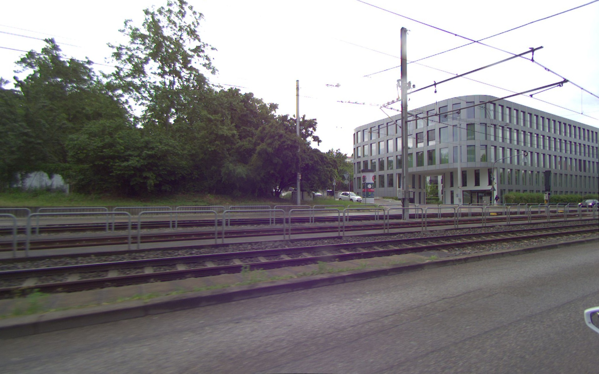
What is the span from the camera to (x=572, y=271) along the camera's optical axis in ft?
20.1

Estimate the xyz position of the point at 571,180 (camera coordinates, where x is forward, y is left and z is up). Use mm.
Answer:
(68911, -60523, 1875)

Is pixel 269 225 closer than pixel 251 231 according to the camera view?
No

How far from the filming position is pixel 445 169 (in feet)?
198

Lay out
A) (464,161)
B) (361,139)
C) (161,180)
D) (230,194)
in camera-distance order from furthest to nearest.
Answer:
(361,139) > (464,161) > (230,194) > (161,180)

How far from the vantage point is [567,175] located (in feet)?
222

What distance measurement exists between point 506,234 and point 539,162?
64.4m

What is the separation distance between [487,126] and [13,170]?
60.3 metres

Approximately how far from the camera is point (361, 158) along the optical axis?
236ft

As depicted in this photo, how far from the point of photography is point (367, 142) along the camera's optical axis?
69.9 meters

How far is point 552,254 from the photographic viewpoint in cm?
782

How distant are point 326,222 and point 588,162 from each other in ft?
297

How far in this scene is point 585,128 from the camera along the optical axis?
7285cm

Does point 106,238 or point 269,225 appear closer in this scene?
point 106,238

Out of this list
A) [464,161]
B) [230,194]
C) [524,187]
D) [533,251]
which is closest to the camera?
[533,251]

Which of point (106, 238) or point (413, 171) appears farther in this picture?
point (413, 171)

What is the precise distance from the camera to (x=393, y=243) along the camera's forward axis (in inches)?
401

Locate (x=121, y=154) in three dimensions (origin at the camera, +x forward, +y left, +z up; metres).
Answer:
(22.51, 13.24, 2.47)

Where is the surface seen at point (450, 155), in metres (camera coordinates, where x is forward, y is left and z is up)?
(52.64, -25.43, 5.65)

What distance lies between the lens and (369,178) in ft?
119

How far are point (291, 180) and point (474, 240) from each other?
22371 mm

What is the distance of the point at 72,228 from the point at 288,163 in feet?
69.7

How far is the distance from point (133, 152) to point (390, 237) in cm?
1997
